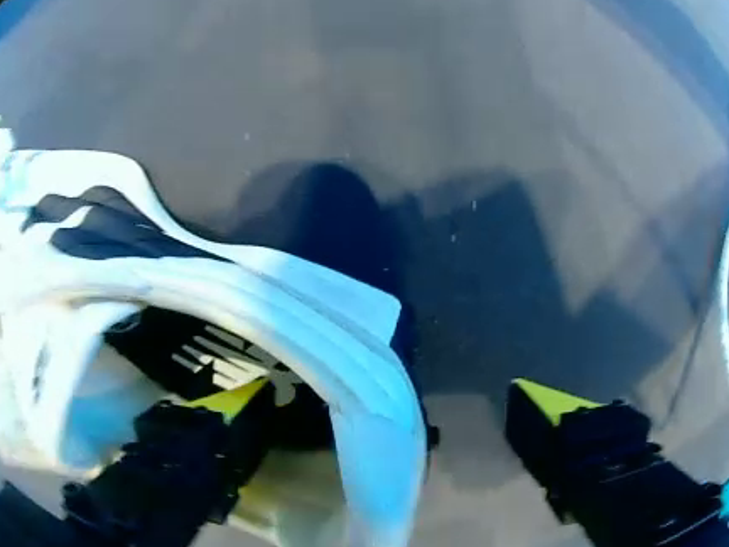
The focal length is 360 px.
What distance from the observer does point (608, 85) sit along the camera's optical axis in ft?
0.54

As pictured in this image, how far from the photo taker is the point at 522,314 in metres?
0.18

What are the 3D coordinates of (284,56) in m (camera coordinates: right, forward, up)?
(-0.044, 0.158, 0.111)

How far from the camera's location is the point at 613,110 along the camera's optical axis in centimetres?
16.7

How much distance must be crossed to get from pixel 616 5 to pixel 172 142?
1.043 feet

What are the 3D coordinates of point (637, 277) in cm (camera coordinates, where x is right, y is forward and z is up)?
(17.1, 17.7, -0.6)

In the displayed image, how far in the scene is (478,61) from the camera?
162 mm

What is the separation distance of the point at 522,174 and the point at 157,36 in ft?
0.75

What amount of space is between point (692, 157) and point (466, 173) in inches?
7.81

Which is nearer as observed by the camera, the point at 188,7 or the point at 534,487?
the point at 188,7

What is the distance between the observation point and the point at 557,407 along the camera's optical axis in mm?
79

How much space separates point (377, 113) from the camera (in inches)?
6.41

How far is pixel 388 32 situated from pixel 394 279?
131mm

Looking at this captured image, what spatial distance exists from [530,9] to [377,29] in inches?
4.02

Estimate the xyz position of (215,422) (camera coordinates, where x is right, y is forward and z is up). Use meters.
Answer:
(-0.036, 0.075, -0.036)

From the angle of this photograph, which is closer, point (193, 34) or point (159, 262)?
point (159, 262)

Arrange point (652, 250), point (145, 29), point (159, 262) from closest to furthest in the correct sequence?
point (159, 262)
point (145, 29)
point (652, 250)

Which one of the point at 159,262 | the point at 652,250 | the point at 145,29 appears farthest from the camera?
the point at 652,250

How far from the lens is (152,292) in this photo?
7.9 cm

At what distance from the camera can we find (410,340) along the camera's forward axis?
6.75 inches

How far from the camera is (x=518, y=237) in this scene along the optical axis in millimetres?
172

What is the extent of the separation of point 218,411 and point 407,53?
179mm
